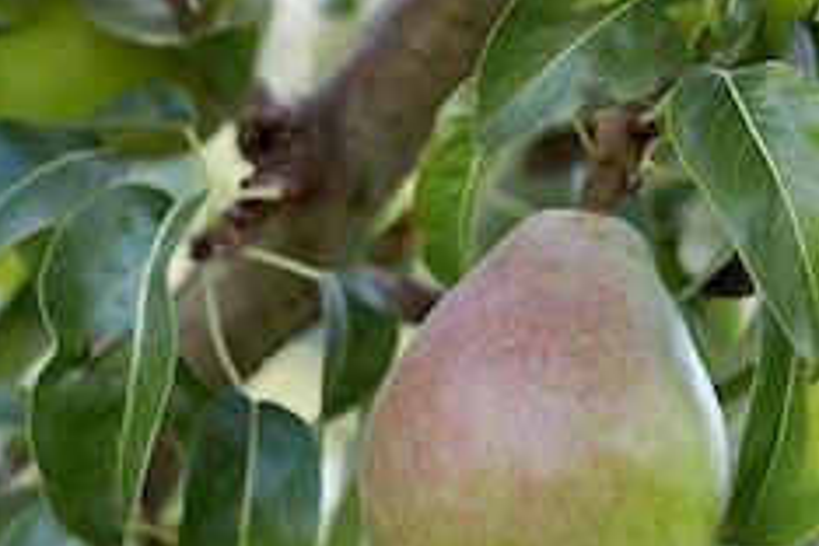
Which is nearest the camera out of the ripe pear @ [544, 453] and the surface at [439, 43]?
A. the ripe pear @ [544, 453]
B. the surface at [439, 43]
A
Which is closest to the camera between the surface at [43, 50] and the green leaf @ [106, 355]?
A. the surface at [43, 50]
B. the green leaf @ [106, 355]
B
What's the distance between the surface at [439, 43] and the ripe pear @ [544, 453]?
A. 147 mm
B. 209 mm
B
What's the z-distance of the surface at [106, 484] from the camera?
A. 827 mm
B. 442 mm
A
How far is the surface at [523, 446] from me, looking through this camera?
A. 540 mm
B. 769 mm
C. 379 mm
B
